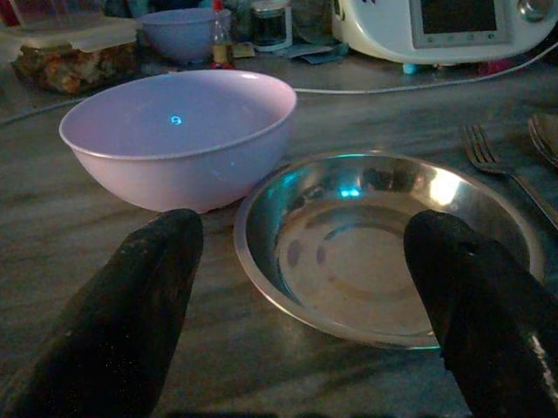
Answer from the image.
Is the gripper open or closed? The gripper is open, with its fingers spread apart.
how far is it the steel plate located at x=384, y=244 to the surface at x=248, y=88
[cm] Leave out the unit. 15.0
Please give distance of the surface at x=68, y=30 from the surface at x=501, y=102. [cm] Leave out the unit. 47.6
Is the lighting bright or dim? Fairly dim.
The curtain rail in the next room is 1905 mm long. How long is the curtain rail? The curtain rail is 1905 mm long.
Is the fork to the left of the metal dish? No, it's to the right.
